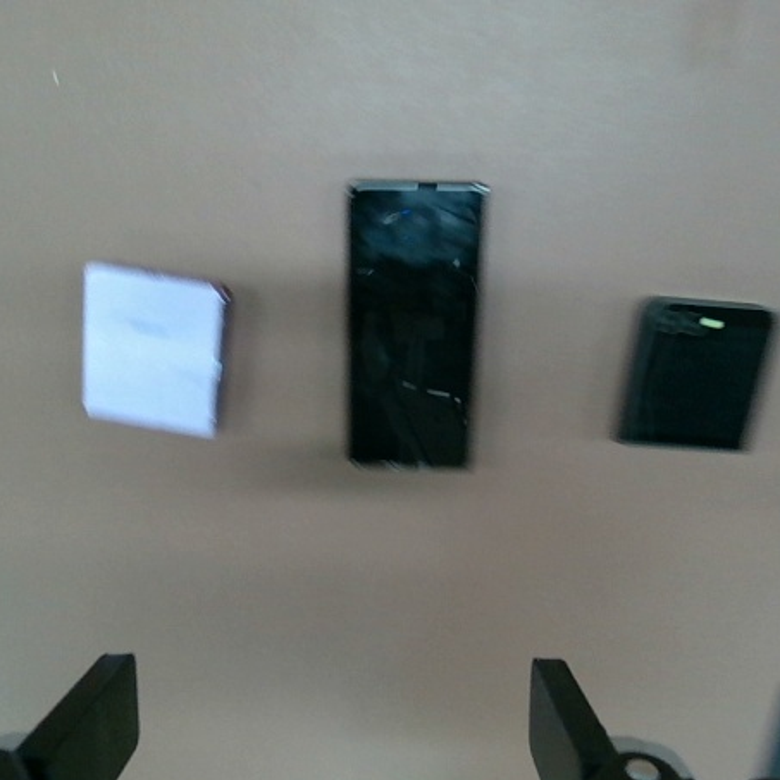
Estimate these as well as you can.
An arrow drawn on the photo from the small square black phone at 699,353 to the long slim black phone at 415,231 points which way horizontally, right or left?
left
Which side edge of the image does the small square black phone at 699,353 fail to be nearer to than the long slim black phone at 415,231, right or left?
left
